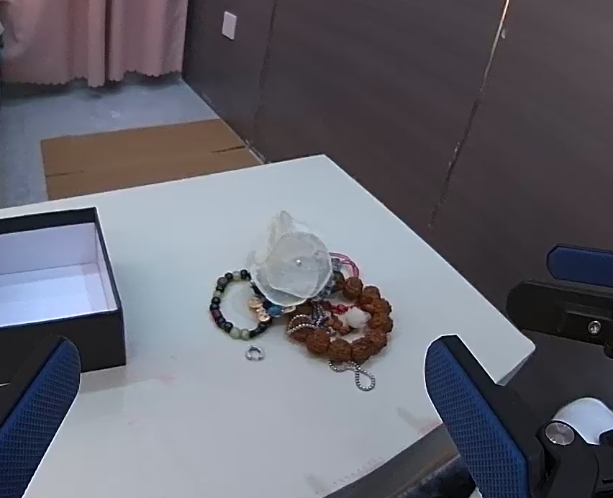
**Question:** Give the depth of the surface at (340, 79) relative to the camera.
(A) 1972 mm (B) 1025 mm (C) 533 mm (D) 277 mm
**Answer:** B

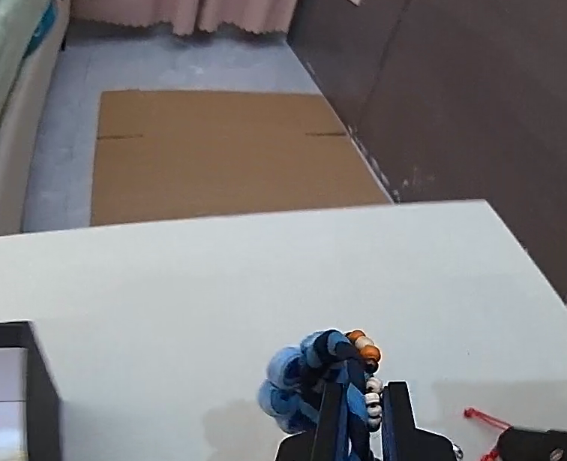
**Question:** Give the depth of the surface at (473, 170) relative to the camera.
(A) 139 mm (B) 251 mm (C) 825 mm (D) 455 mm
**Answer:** C

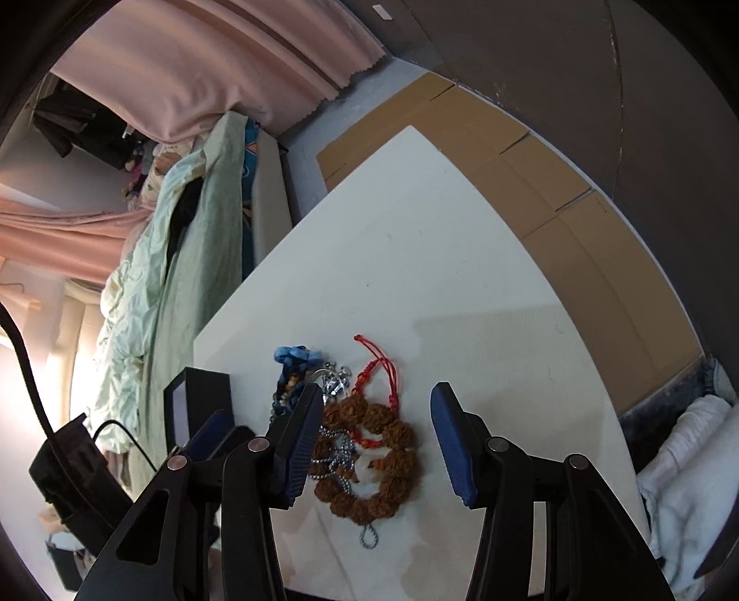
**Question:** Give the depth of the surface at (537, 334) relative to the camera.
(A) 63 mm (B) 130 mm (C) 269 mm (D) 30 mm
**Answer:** B

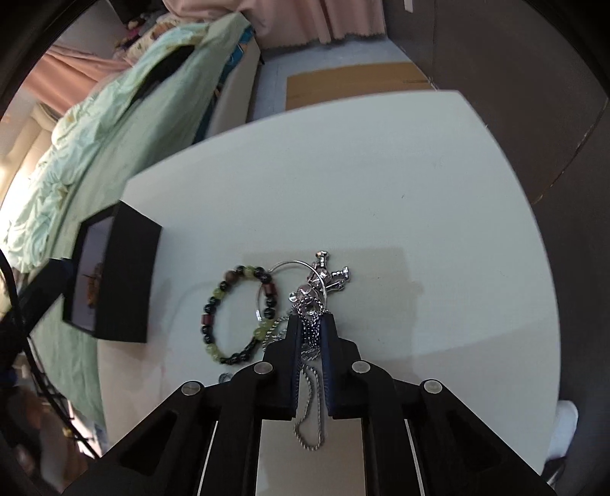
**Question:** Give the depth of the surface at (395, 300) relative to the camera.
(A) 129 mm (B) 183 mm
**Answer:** A

